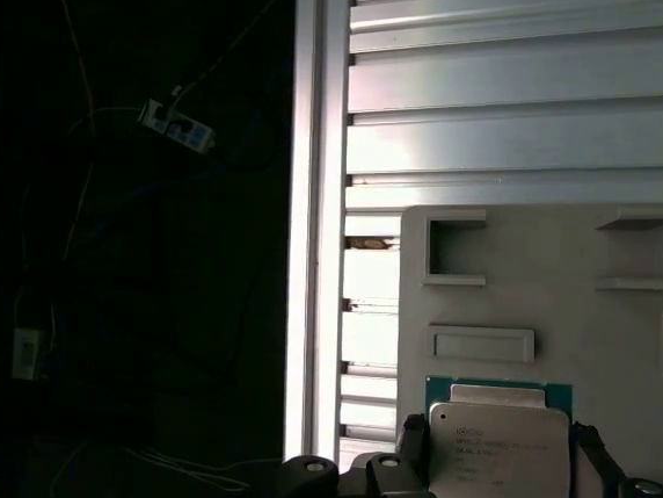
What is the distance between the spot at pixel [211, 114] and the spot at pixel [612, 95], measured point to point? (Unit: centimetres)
~110.7 centimetres
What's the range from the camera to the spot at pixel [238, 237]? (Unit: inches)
~46.3 inches
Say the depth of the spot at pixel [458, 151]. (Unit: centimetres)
~28.2 centimetres
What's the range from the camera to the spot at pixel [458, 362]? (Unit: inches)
~10.3 inches
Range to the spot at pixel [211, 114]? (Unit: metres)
~1.224 metres
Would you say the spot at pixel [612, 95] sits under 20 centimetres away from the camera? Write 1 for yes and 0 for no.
0
